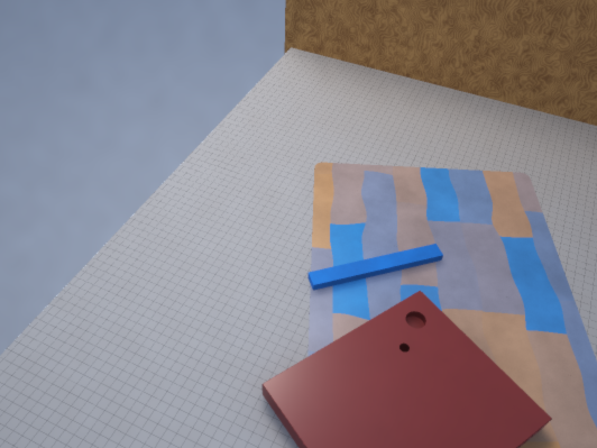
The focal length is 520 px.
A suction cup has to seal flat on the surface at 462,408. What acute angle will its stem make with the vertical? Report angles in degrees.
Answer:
0
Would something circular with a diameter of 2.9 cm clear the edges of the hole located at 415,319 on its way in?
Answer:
No
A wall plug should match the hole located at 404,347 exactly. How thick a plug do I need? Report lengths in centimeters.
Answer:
0.9
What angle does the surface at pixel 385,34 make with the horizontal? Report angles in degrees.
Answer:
90
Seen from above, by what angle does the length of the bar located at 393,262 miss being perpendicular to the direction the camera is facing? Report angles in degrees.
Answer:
18
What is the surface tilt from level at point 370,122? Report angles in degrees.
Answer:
0
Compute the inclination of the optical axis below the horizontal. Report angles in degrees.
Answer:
46
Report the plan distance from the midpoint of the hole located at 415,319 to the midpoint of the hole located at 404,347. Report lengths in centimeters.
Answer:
3.4
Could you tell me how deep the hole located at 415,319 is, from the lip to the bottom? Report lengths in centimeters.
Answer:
0.8
